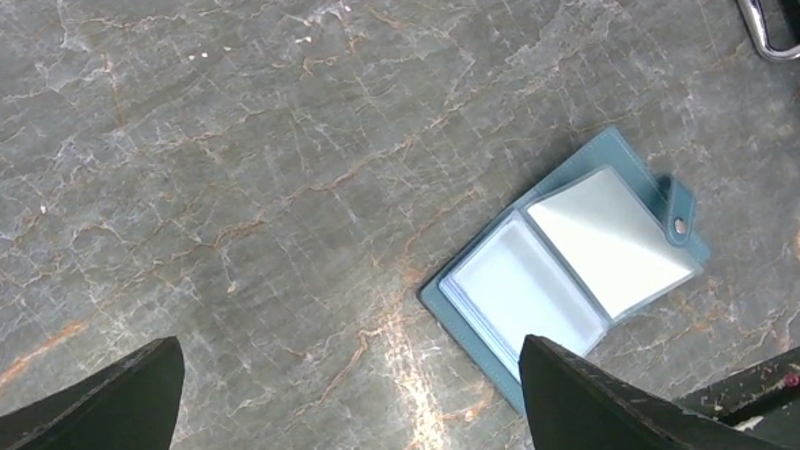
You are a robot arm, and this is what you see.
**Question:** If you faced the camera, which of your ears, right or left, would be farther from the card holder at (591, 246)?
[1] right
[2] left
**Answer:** 1

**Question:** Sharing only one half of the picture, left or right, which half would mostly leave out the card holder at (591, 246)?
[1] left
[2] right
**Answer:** 1

